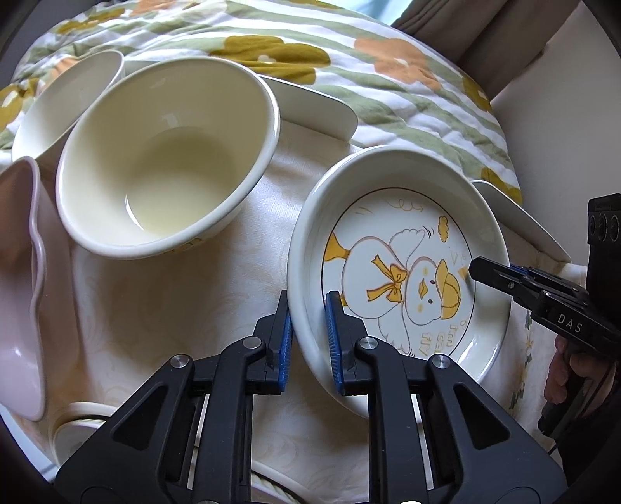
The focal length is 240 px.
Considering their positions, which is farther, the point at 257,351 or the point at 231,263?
the point at 231,263

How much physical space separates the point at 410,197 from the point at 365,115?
0.337 metres

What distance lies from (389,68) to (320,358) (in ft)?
2.286

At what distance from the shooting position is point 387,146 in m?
0.138

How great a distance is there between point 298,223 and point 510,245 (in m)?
0.221

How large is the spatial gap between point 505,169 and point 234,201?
77.8 cm

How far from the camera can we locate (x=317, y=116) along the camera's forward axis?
0.483 ft

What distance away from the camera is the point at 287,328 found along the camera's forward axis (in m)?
0.090

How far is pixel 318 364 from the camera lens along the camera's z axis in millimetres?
93

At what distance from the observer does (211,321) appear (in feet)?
0.371

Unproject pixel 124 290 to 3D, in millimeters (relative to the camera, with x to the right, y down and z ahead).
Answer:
(-108, 31, 104)

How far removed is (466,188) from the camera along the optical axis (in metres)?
0.154

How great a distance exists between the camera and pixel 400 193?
0.161 metres

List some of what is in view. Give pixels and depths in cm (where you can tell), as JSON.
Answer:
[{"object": "pink wavy-edged dish", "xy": [19, 295]}, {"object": "white bowl", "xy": [66, 101]}, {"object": "cream bowl", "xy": [167, 155], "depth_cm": 12.4}]

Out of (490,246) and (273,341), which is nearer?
(273,341)

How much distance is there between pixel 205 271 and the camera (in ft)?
0.394

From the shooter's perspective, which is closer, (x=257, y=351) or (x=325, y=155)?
(x=257, y=351)

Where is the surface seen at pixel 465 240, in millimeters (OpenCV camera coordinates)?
(126, 3, 168)
